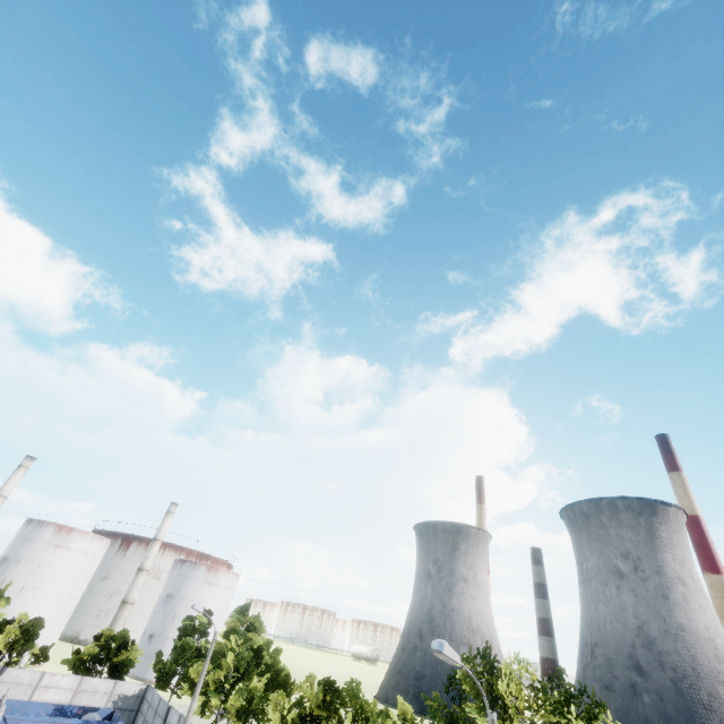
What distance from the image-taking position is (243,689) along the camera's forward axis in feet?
94.5

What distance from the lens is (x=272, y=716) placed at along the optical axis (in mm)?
23172

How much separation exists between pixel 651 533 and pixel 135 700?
88.9 m

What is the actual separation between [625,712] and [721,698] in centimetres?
1390

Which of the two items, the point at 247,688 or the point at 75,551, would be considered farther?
the point at 75,551

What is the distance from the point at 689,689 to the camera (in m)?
56.8

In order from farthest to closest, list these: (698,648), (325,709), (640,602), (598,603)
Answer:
(598,603) > (640,602) > (698,648) > (325,709)

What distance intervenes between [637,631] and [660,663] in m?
4.79

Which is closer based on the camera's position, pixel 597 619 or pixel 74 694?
pixel 74 694

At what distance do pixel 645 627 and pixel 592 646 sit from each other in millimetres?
10555

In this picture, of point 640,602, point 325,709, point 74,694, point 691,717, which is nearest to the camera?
point 325,709

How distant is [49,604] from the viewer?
175ft

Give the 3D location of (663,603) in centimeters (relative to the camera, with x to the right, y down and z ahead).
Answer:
(5481, 4391, 6581)

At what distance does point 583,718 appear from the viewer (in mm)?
13812

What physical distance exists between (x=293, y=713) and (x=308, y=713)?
3.12 feet

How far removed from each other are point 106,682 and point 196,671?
43.6 ft

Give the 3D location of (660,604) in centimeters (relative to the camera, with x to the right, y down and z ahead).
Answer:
(5419, 4411, 6581)

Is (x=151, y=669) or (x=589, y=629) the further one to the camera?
(x=589, y=629)

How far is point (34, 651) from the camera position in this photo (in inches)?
1308

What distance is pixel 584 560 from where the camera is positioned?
7875cm

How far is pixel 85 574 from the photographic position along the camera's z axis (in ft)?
192

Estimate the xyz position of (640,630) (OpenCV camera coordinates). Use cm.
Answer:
(4954, 4773, 6431)

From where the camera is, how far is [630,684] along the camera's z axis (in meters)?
60.3
